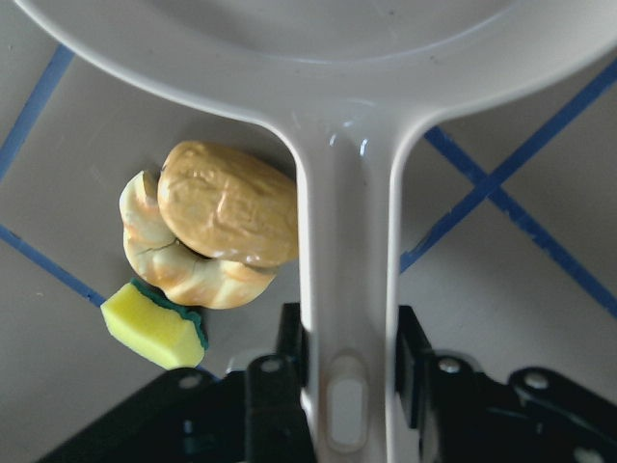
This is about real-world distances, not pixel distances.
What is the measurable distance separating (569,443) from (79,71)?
27.6 centimetres

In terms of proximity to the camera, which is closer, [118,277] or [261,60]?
[261,60]

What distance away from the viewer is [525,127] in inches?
9.64

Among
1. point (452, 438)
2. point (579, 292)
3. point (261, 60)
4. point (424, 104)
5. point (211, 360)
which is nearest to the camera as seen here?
point (452, 438)

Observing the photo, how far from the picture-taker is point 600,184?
0.25m

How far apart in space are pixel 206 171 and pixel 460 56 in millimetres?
118

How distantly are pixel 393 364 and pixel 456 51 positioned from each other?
0.348 ft

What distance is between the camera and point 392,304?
0.454ft

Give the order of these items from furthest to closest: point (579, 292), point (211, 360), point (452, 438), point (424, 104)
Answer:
point (211, 360) → point (579, 292) → point (424, 104) → point (452, 438)

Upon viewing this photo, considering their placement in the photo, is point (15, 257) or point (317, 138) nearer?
point (317, 138)

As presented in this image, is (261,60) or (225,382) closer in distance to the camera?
(225,382)

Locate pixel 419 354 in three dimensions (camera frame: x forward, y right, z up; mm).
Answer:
(118, 28, -33)

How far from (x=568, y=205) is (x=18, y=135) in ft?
1.06

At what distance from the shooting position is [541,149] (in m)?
0.25

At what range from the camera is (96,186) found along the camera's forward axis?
270 millimetres

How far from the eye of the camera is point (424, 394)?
0.348 ft

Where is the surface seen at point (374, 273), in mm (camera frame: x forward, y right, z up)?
(141, 19, -14)

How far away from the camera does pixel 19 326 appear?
0.31 m

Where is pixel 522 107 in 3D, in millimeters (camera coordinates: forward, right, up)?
(241, 113, 66)

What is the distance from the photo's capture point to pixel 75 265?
0.29 metres

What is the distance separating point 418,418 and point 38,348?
29.8cm

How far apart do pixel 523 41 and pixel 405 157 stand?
5.5 cm

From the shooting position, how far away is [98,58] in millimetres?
122
